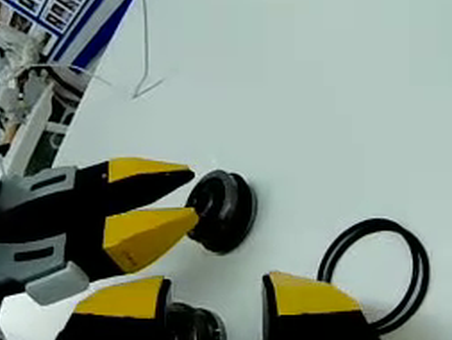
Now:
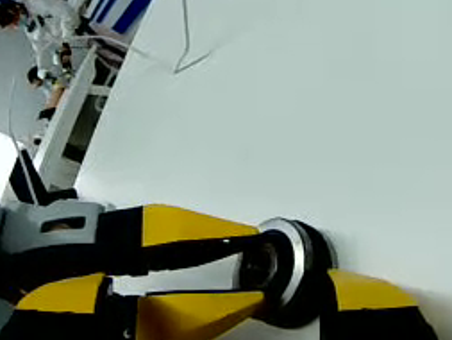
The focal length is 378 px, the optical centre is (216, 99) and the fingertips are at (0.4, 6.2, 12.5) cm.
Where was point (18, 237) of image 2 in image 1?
[11, 197]
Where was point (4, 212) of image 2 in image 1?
[0, 182]
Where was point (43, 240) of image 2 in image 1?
[32, 195]
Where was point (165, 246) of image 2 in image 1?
[125, 180]
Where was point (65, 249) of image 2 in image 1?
[50, 197]
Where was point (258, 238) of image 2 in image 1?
[200, 183]
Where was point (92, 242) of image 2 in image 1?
[71, 188]
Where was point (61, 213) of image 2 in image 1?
[46, 177]
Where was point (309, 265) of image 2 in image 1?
[234, 205]
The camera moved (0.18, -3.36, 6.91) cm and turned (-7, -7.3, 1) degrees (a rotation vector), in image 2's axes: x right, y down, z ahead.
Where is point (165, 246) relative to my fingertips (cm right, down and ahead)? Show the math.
Same point in image 1: (125, 180)
Lens distortion: noticeable, but triangulation still works here
Corrected for the turn = (125, 180) rotated by (7, 7.3, -1) degrees = (177, 133)
Parallax in y = 133 − 246 = -113 px
Pixels from centre = 133 − 99 = 34 px
Depth = (focal length × move down − pixels from centre × move ahead) ÷ parallax = (378 × (-3.36) − 34 × 6.91) ÷ (-113) = (-1270.08 − 234.94) ÷ (-113) = -1505.02 ÷ (-113) = 13.3 cm
Right of the camera ≈ -1.9 cm
Down from the camera ≈ 5.5 cm
From the fingertips = (right, down, depth) − fingertips = (-1.9, 5.5, 13.3) − (0.4, 6.2, 12.5) = (-2.3, -0.7, 0.8) cm
Between the fingers? maybe
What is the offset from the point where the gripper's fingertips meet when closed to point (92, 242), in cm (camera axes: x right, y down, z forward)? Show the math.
Same point in image 1: (71, 188)
Lens distortion: noticeable, but triangulation still works here
Corrected for the turn = (71, 188) rotated by (7, 7.3, -1) degrees = (127, 140)
Parallax in y = 140 − 242 = -102 px
Pixels from centre = 140 − 99 = 41 px
Depth = (focal length × move down − pixels from centre × move ahead) ÷ parallax = (378 × (-3.36) − 41 × 6.91) ÷ (-102) = (-1270.08 − 283.31) ÷ (-102) = -1553.39 ÷ (-102) = 15.2 cm
Right of the camera ≈ -5.5 cm
Down from the camera ≈ 6.3 cm
From the fingertips = (right, down, depth) − fingertips = (-5.5, 6.3, 15.2) − (0.4, 6.2, 12.5) = (-5.9, 0.1, 2.7) cm
Between the fingers? no
